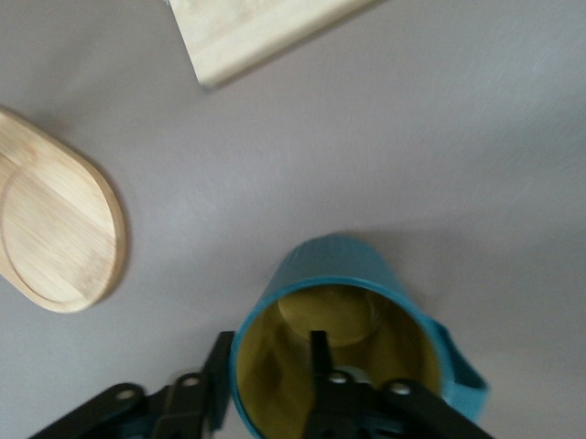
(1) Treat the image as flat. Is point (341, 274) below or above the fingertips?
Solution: above
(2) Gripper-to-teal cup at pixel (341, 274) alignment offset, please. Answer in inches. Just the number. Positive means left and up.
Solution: (-1.1, +1.7)
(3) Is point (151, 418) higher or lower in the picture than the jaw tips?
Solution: lower
